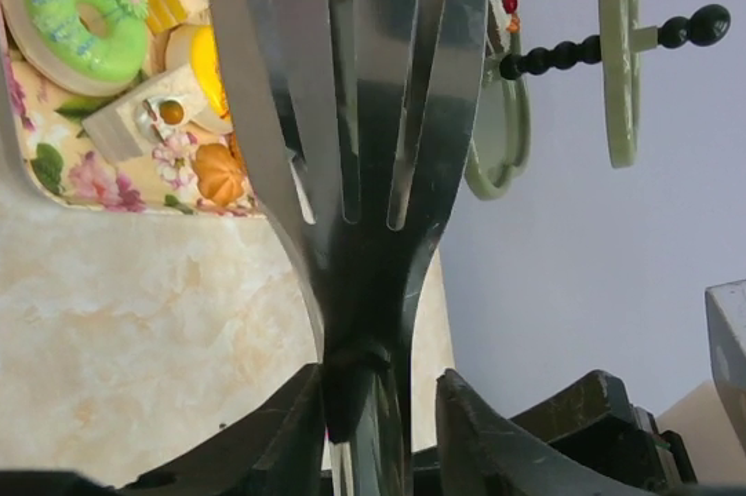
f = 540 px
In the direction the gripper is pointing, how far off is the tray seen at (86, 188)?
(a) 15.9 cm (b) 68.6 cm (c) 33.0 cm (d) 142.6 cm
a
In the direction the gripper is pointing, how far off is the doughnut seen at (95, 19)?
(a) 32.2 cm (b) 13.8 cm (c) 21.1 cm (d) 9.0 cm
c
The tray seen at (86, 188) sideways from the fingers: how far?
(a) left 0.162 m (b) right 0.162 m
a
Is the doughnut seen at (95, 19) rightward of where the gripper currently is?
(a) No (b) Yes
a
